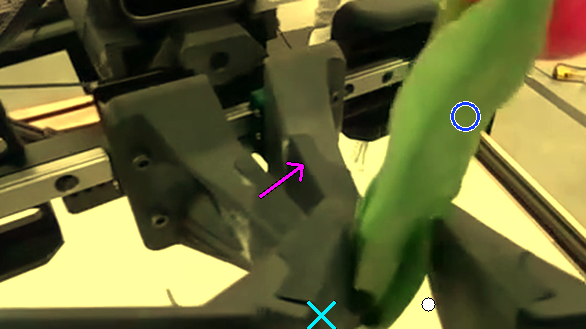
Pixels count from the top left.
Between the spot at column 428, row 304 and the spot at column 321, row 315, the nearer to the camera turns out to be the spot at column 321, row 315.
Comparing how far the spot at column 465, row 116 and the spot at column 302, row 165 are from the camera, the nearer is the spot at column 465, row 116.
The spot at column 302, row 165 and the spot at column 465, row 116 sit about 0.068 metres from each other.
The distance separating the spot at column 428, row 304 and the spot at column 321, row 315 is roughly 0.433 metres.
